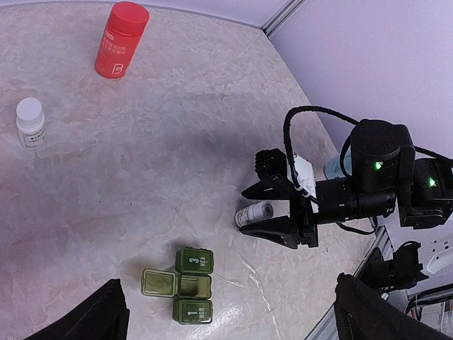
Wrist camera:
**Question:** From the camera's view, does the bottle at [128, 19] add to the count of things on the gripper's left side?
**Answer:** yes

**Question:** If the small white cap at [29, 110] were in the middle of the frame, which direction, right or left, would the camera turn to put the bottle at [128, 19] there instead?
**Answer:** right

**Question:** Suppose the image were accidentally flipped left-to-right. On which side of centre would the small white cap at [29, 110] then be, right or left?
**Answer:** right

